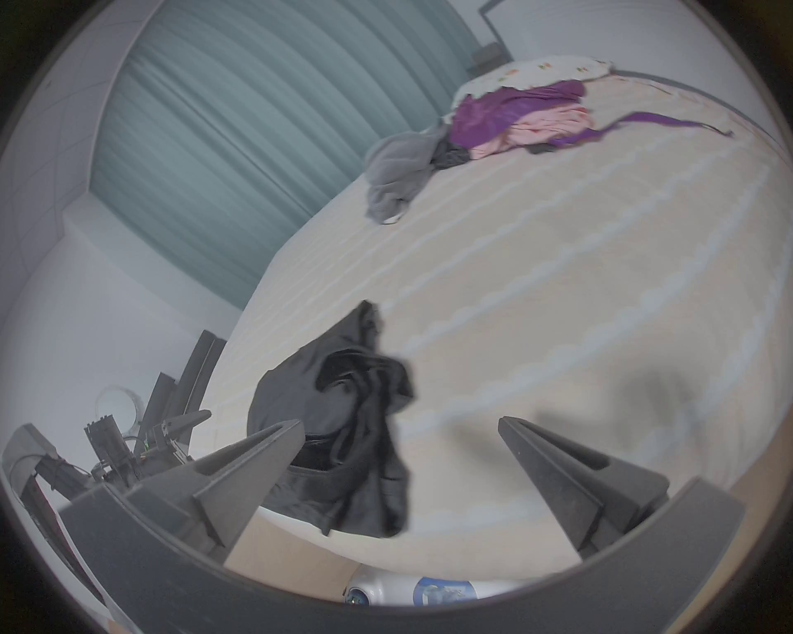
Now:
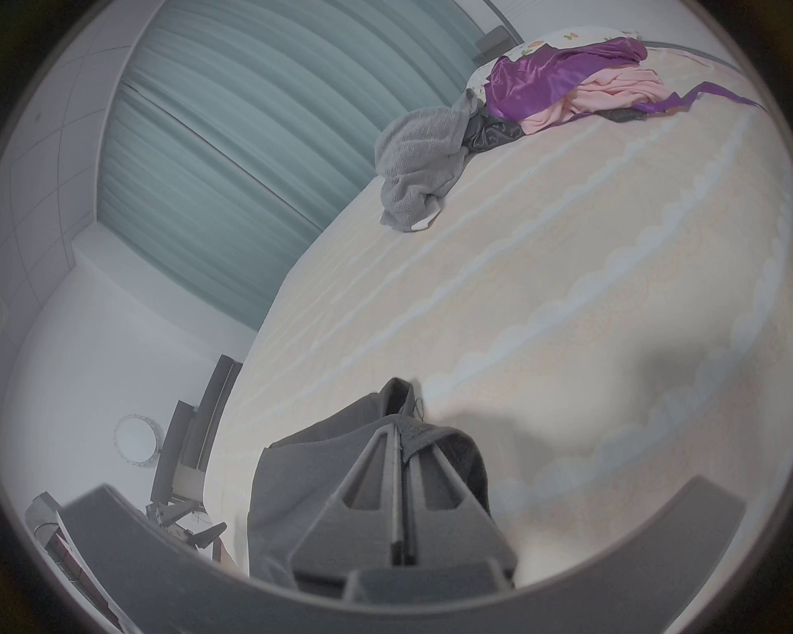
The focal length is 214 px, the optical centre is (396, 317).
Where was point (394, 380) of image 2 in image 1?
[363, 302]
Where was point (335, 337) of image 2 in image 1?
[327, 292]
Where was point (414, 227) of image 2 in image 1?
[387, 221]
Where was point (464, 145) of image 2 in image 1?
[431, 163]
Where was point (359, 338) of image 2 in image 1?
[345, 289]
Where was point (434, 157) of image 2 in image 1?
[406, 172]
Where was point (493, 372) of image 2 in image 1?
[411, 293]
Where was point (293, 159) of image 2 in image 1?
[290, 146]
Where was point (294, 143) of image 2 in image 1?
[292, 132]
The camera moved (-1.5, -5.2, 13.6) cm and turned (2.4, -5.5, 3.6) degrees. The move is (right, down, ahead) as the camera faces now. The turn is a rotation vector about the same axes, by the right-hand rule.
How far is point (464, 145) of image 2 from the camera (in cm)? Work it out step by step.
Match in image 1: (431, 163)
Lens distortion: too large to triangulate
Depth by eye ≈ 28.9 cm
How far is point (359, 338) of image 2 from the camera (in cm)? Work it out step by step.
Match in image 1: (345, 289)
Lens distortion: small
Without the rotation = (345, 289) rotated by (-2.4, 5.5, -3.6) degrees = (365, 301)
Parallax in y = 301 − 338 = -37 px
Pixels from centre = 301 − 317 = -16 px
Depth = (focal length × move down − pixels from centre × move ahead) / parallax = (214 × (-5.2) − (-16) × 13.6) / (-37) = (-1112.8 − (-217.6)) / (-37) = -895.2 / (-37) = 24.2 cm
